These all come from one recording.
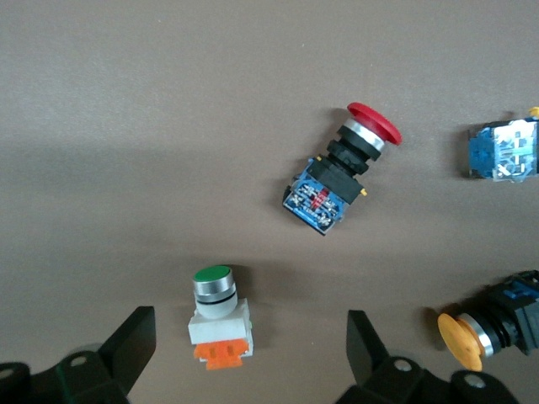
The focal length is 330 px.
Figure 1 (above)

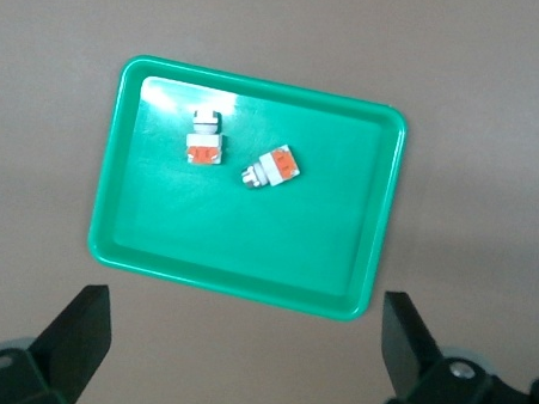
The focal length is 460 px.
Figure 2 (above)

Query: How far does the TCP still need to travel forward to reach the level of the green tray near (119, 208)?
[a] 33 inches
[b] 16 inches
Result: [b] 16 inches
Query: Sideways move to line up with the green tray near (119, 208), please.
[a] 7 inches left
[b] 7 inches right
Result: [a] 7 inches left
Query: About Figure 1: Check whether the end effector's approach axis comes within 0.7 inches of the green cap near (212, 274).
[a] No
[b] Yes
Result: [a] No
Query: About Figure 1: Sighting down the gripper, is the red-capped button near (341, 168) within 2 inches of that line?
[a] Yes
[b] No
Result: [b] No
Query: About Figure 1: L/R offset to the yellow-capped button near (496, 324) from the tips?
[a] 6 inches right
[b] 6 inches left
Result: [a] 6 inches right
